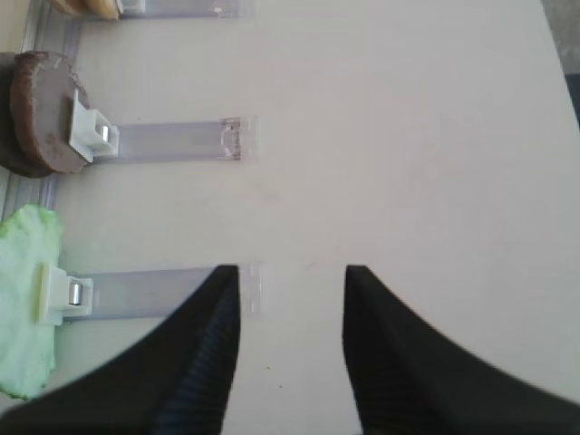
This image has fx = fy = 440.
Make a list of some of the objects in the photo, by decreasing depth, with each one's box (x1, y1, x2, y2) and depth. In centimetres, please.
clear plastic strip: [95, 118, 242, 163]; 37.5 cm
white plastic clip: [69, 90, 120, 162]; 33.7 cm
clear plastic strip: [67, 263, 261, 322]; 33.2 cm
brown round object: [0, 53, 51, 178]; 30.1 cm
brown round object: [11, 52, 89, 173]; 29.7 cm
white plastic clip: [39, 263, 93, 325]; 29.6 cm
green foam piece: [0, 205, 63, 399]; 27.9 cm

